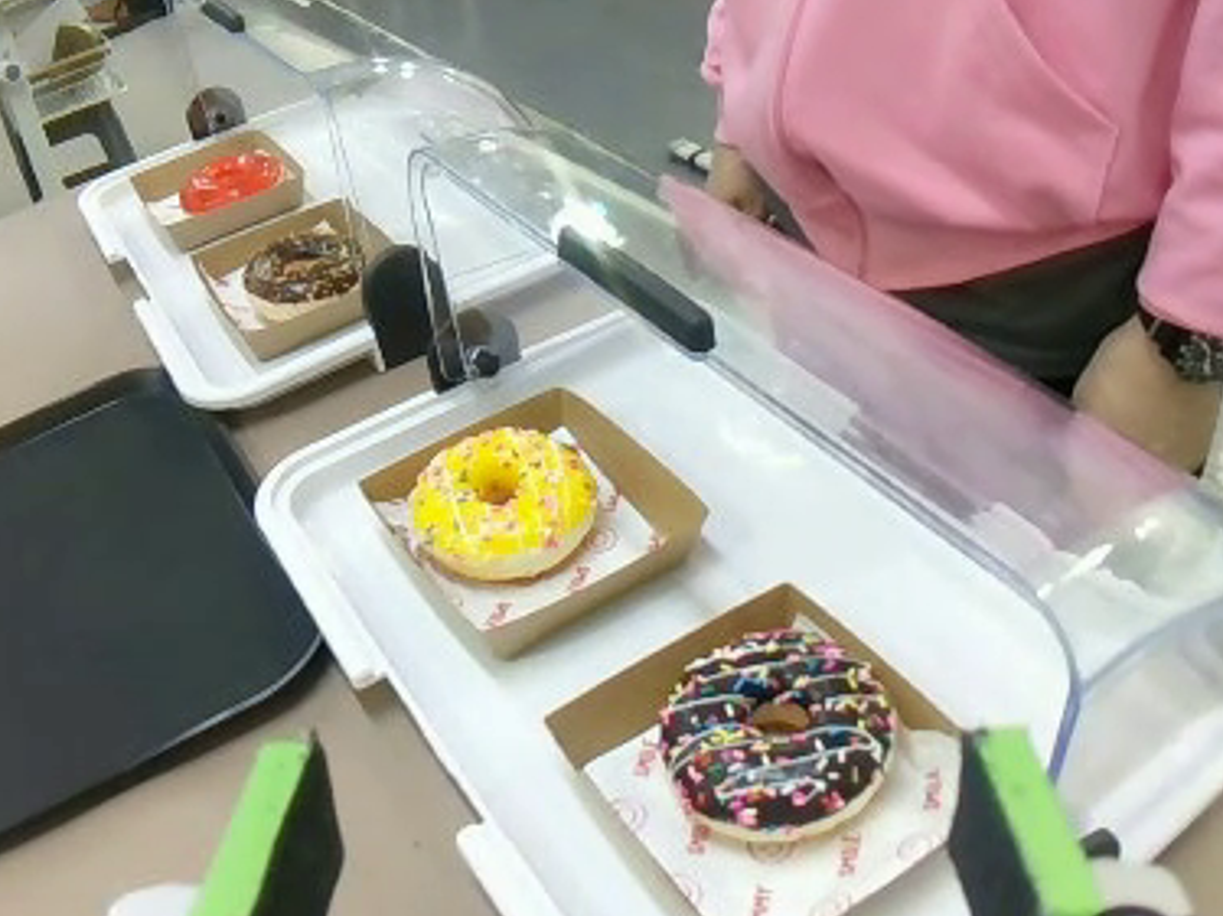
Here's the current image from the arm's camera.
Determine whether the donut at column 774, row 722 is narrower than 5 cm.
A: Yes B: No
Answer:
B
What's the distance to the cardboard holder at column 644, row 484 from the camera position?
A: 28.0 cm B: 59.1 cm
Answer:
B
